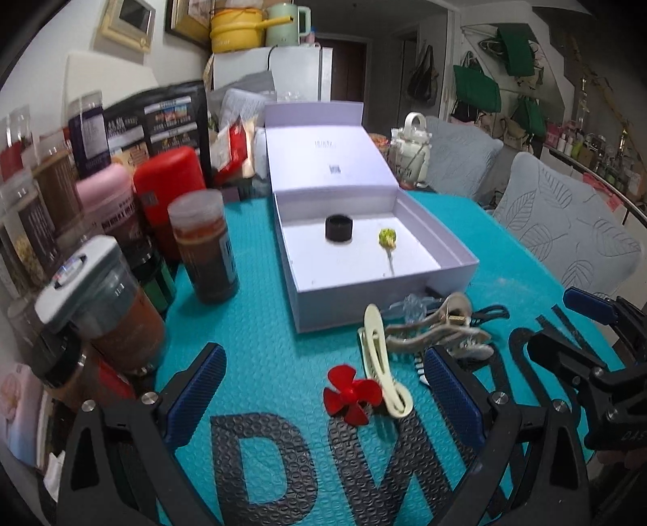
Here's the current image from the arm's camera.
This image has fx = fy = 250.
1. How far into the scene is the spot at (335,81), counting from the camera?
About 2.915 m.
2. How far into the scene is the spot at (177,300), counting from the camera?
About 0.272 m.
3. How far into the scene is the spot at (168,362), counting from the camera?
About 0.208 m.
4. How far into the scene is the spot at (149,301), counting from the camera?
About 0.206 m.
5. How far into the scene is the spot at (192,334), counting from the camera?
About 0.237 m.
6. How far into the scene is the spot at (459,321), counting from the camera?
About 0.200 m.
